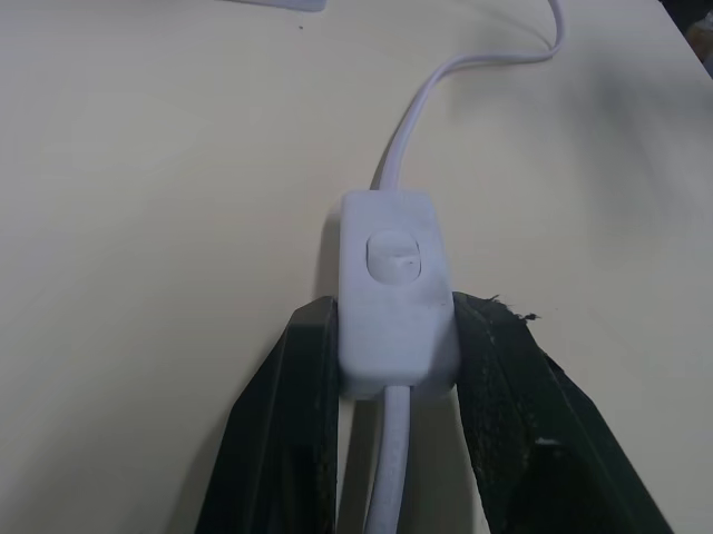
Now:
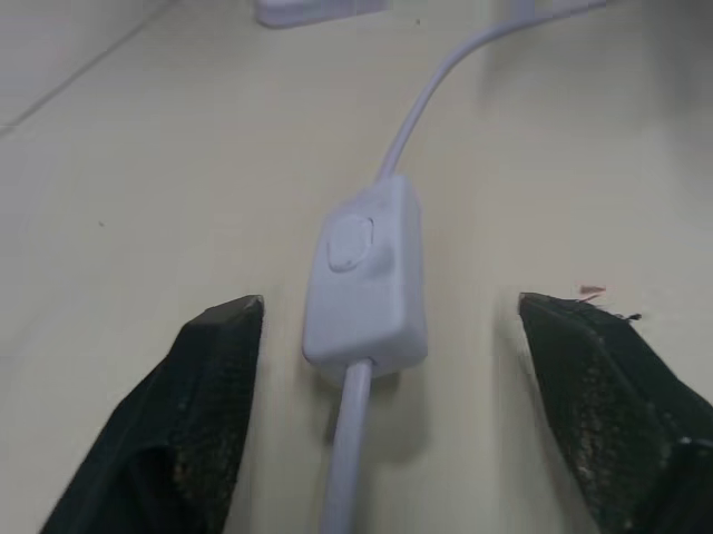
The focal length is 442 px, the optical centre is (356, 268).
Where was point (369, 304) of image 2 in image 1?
moved
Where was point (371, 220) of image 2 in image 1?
moved
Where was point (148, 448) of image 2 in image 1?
on the gripper
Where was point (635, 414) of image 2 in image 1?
on the gripper
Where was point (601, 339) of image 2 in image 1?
on the gripper
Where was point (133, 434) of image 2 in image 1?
on the gripper
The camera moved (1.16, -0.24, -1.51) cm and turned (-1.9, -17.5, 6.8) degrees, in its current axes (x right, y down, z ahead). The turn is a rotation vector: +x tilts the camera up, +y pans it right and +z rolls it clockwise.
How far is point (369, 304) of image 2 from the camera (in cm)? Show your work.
Match in image 1: it moved, so can't triangulate
Estimated depth ≈ 8.7 cm
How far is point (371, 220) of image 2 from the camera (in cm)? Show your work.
Match in image 1: it moved, so can't triangulate
Estimated depth ≈ 10.0 cm
